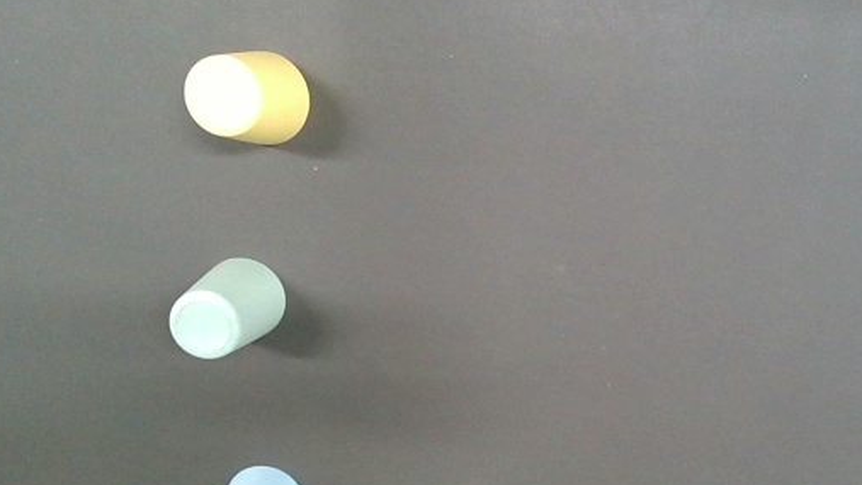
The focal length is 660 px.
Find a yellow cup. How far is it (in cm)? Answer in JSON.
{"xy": [245, 96], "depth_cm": 46.9}
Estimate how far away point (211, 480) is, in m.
0.644
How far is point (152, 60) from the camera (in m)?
0.542
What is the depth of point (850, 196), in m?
0.576
